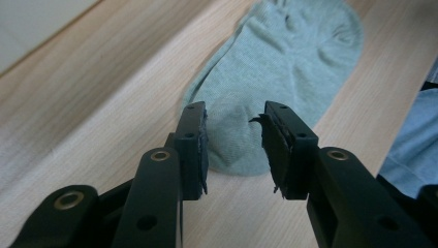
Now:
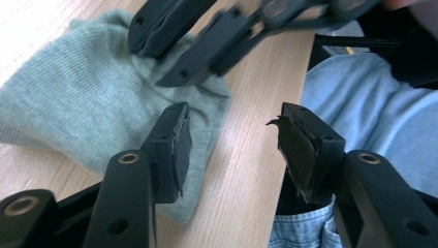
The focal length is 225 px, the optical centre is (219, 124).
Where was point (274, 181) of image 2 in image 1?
[374, 162]
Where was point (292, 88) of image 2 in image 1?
[405, 97]
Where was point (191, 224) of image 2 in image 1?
hidden
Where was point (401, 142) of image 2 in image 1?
out of view
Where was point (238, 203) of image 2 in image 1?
hidden
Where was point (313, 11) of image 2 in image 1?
out of view
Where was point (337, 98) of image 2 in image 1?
[437, 127]
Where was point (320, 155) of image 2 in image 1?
on the gripper
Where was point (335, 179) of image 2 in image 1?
on the gripper
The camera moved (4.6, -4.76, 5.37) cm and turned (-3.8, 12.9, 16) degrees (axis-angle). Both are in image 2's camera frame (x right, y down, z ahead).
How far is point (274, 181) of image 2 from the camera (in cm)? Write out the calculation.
Same point in image 1: (374, 162)
Lens distortion: small
With the camera's turn undone = (374, 162) rotated by (3.8, -12.9, -16) degrees = (310, 111)
Parallax in y = 111 - 181 = -70 px
Pixels from centre = 111 - 124 = -13 px
Depth = (focal length * move down - pixels from centre * move ahead) / parallax = (225 * (-4.76) - (-13) * 5.37) / (-70) = (-1071 - (-69.81)) / (-70) = -1001.19 / (-70) = 14.3 cm
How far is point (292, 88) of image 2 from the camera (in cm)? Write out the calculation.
Same point in image 1: (405, 97)
Lens distortion: small
With the camera's turn undone = (405, 97) rotated by (3.8, -12.9, -16) degrees = (321, 49)
Parallax in y = 49 - 88 = -39 px
Pixels from centre = 49 - 124 = -75 px
Depth = (focal length * move down - pixels from centre * move ahead) / parallax = (225 * (-4.76) - (-75) * 5.37) / (-39) = (-1071 - (-402.75)) / (-39) = -668.25 / (-39) = 17.1 cm
